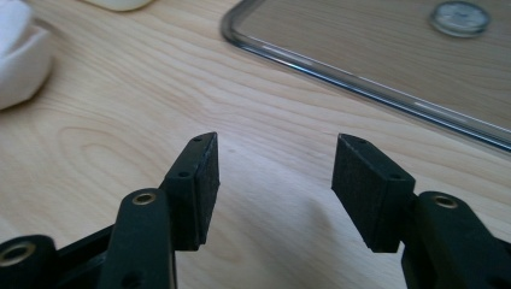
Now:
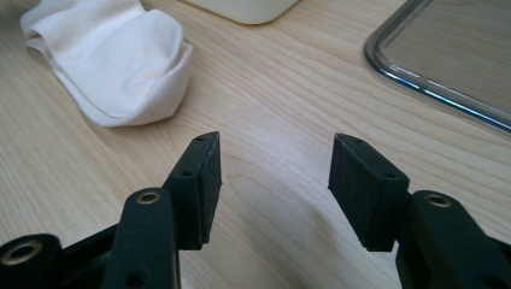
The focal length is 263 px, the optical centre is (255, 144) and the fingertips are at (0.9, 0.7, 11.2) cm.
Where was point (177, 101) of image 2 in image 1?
[32, 85]
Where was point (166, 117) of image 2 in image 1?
[21, 101]
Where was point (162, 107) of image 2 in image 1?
[6, 90]
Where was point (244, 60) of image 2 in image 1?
[112, 44]
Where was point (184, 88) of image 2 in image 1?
[44, 72]
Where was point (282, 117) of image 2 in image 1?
[140, 90]
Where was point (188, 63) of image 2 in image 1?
[40, 47]
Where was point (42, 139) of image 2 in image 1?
out of view
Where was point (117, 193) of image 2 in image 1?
out of view
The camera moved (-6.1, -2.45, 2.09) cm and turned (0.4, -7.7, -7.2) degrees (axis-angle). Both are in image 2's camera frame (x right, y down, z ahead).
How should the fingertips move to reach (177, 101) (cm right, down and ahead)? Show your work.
In image 1: (32, 85)
Lens distortion: small
Corrected for the turn = (32, 85) rotated by (-0.4, 7.7, 7.2) degrees = (95, 70)
Disparity in x = 95 - 177 = -82 px
Pixels from centre = 95 - 255 = -160 px
Depth = (focal length * move right - pixels from centre * move ahead) / disparity = (263 * (-6.1) - (-160) * 2.09) / (-82) = (-1604.3 - (-334.4)) / (-82) = -1269.9 / (-82) = 15.5 cm
Right of the camera = (x - centre x) * depth / focal length = (177 - 255) * 15.5 / 263 = -4.6 cm
Down from the camera = (y - centre y) * depth / focal length = (101 - 144) * 15.5 / 263 = -2.5 cm
From the fingertips = (right, down, depth) - fingertips = (-4.6, -2.5, 15.5) - (0.9, 0.7, 11.2) = (-5.5, -3.2, 4.3) cm
Between the fingers? no
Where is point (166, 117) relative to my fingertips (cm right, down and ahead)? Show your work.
In image 1: (21, 101)
Lens distortion: small
Corrected for the turn = (21, 101) rotated by (-0.4, 7.7, 7.2) degrees = (84, 83)
Disparity in x = 84 - 166 = -82 px
Pixels from centre = 84 - 255 = -171 px
Depth = (focal length * move right - pixels from centre * move ahead) / disparity = (263 * (-6.1) - (-171) * 2.09) / (-82) = (-1604.3 - (-357.39)) / (-82) = -1246.91 / (-82) = 15.2 cm
Right of the camera = (x - centre x) * depth / focal length = (166 - 255) * 15.2 / 263 = -5.1 cm
Down from the camera = (y - centre y) * depth / focal length = (117 - 144) * 15.2 / 263 = -1.6 cm
From the fingertips = (right, down, depth) - fingertips = (-5.1, -1.6, 15.2) - (0.9, 0.7, 11.2) = (-6.0, -2.3, 4.0) cm
Between the fingers? no
